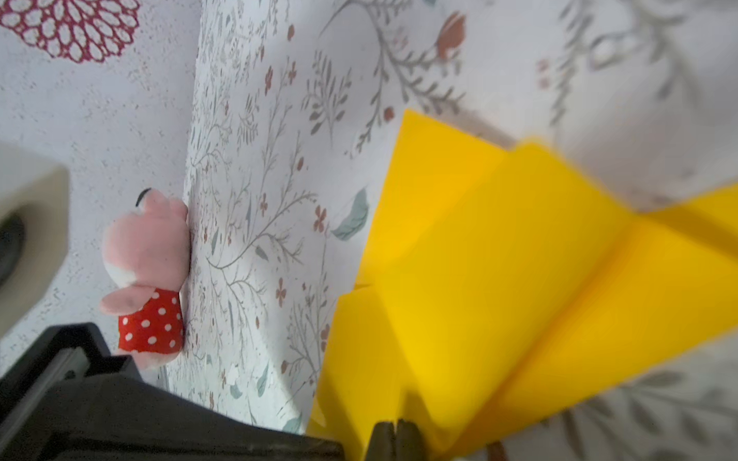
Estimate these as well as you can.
**Question:** From where this photo was taken, how far away is the red white-dotted dress seen at <152, 324>, in mm? No need to be exact.
**Answer:** Looking through the camera, the red white-dotted dress seen at <152, 324> is about 417mm away.

**Question:** Now determine: point <211, 137> or the thin yellow-orange paper sheet seen at <495, 266>, which is farther from the camera?
**Answer:** Of point <211, 137> and the thin yellow-orange paper sheet seen at <495, 266>, the camera is farther from point <211, 137>.

**Question:** Depth to point <200, 247>, please. Use mm. No need to be exact.
**Answer:** The z-distance from the camera to point <200, 247> is 407mm.

**Question:** Can you tell how far point <40, 415> is from the camera, in mm? No need to be exact.
**Answer:** Point <40, 415> is at a depth of 100mm.

